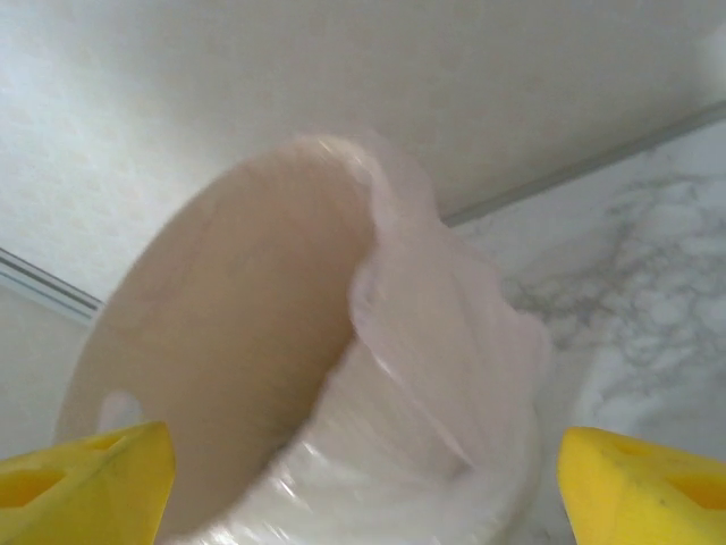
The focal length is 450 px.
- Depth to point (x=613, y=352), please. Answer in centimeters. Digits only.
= 40.3
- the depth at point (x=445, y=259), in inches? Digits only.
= 7.6
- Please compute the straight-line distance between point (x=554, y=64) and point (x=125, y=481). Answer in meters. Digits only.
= 0.519
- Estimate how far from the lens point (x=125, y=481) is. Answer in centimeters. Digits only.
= 7.6
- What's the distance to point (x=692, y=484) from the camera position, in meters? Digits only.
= 0.070
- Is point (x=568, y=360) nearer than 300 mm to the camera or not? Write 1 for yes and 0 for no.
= 0
